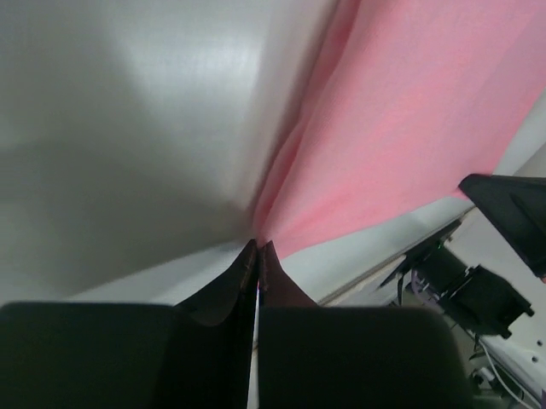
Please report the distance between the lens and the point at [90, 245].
0.098 meters
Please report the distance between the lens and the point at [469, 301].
0.468 meters
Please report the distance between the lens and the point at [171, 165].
0.096 meters
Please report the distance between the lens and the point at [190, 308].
0.075 meters
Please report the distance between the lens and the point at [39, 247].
0.087 meters
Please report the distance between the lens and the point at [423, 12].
0.110 meters
